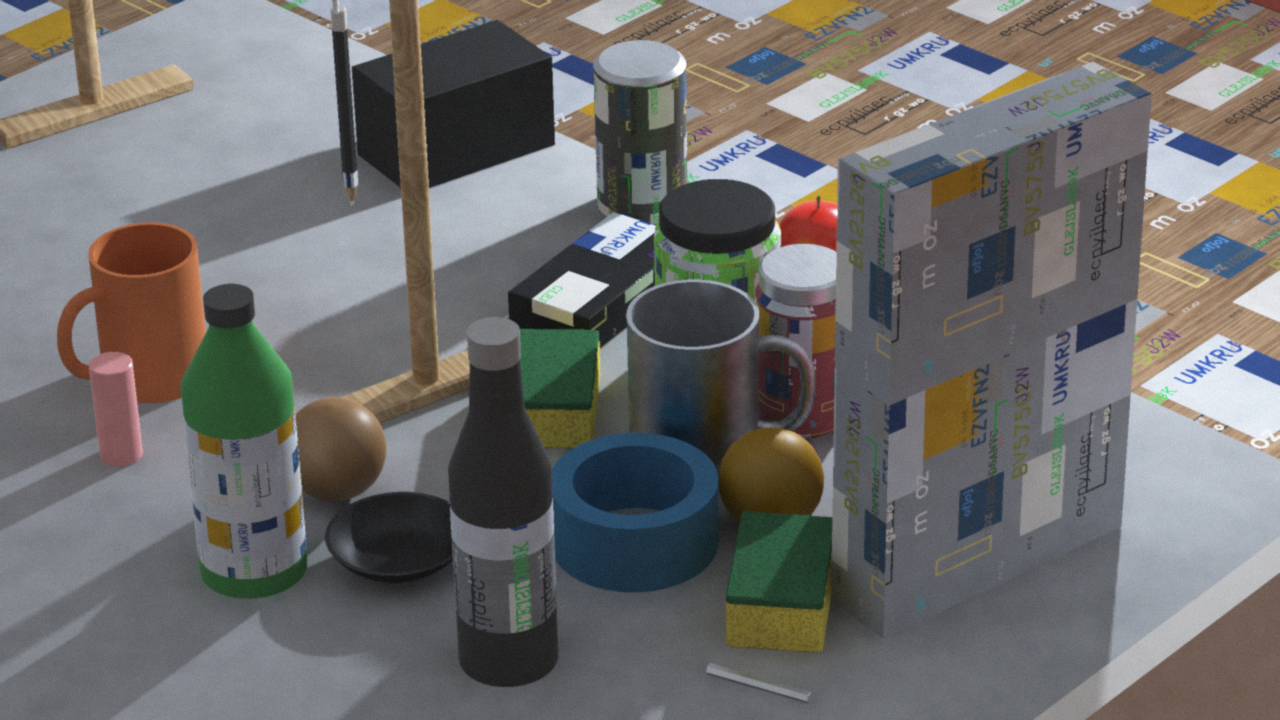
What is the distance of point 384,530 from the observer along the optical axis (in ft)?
7.214

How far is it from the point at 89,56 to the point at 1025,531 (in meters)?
0.895

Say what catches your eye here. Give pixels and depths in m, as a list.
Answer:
- bottle [243,454]: 2.091 m

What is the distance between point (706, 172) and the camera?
3.949m

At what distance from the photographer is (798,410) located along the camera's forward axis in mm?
2238

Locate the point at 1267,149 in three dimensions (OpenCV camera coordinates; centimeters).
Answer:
(71.6, -24.0, 397.1)

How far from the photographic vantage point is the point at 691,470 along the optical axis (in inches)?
85.64

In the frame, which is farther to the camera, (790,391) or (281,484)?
(790,391)

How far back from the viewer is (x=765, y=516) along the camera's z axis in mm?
2146

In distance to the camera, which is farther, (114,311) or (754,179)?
(754,179)

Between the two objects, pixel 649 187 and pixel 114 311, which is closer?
pixel 114 311

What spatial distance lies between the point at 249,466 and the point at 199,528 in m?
0.068

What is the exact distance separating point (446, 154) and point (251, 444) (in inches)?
20.83

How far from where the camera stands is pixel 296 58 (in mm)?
2753

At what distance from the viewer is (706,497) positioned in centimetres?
214.8

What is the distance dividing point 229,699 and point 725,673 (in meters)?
0.294

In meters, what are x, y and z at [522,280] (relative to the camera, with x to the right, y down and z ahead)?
(-0.083, -0.056, 2.462)

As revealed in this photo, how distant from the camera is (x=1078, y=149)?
2.012 meters
